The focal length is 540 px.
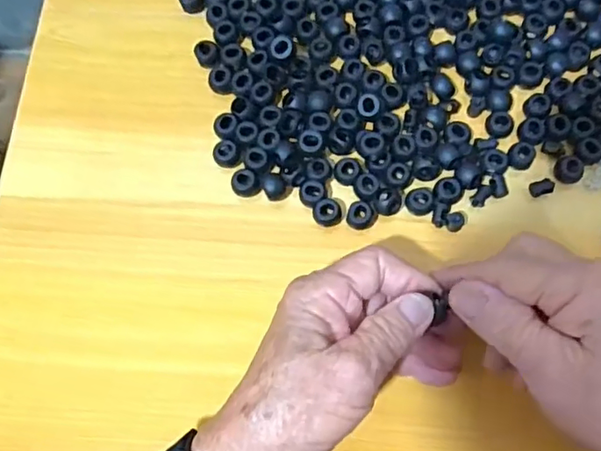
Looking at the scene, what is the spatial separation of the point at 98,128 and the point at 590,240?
0.33 metres

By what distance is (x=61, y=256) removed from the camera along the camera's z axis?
0.35 metres

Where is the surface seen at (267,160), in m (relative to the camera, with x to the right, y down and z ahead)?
(-0.020, -0.041, 0.347)

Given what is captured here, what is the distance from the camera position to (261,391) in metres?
0.24

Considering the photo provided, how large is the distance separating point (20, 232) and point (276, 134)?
17.3cm

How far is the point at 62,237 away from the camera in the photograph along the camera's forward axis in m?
0.36

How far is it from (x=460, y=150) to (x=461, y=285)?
11.3 cm

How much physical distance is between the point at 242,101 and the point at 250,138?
0.03 m

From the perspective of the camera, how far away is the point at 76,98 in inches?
15.35

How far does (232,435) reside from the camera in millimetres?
240

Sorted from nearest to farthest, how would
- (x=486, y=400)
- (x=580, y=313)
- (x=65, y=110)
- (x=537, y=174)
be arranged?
(x=580, y=313)
(x=486, y=400)
(x=537, y=174)
(x=65, y=110)

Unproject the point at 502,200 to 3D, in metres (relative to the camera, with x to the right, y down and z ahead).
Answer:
(0.130, -0.016, 0.343)

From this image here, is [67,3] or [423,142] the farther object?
[67,3]

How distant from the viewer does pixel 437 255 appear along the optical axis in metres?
0.33

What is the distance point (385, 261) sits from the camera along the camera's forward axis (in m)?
0.28

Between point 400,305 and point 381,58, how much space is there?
0.18 meters

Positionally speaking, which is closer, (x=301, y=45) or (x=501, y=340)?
(x=501, y=340)

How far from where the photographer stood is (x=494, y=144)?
34.8 cm

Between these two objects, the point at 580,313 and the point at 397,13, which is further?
the point at 397,13

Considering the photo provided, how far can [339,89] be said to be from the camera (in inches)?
14.18

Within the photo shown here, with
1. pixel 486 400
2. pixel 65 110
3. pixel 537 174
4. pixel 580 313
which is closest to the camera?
pixel 580 313

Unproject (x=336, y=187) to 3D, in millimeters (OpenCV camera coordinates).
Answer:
(24, -24, 353)

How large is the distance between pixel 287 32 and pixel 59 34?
0.16 metres
